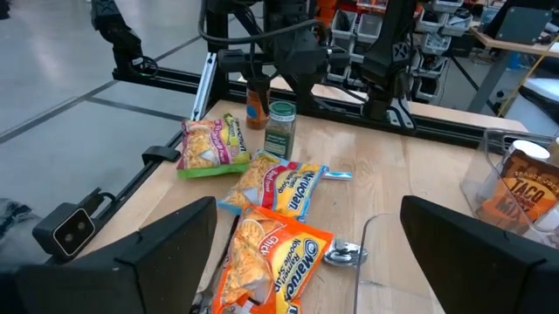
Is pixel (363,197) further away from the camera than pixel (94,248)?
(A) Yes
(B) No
(A) Yes
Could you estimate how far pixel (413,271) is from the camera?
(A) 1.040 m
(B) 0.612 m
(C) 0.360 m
(C) 0.360 m
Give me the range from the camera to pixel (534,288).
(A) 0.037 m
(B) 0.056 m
(B) 0.056 m
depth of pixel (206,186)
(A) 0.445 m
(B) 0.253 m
(A) 0.445 m
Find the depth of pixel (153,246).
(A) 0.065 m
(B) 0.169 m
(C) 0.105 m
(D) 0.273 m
(A) 0.065 m
